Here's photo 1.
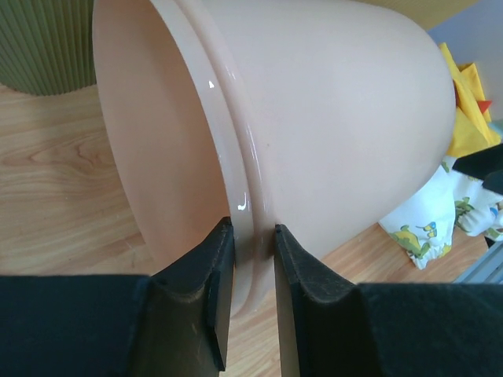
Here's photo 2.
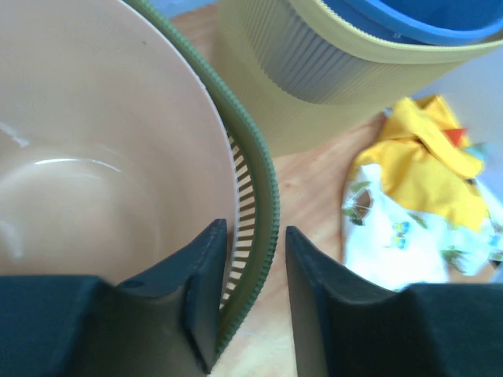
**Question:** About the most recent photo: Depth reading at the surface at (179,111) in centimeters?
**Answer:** roughly 15.4 cm

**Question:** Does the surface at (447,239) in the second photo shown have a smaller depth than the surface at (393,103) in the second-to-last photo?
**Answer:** no

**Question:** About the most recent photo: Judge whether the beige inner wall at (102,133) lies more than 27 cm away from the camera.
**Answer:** no

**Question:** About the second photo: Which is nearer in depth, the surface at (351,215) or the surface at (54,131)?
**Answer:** the surface at (54,131)

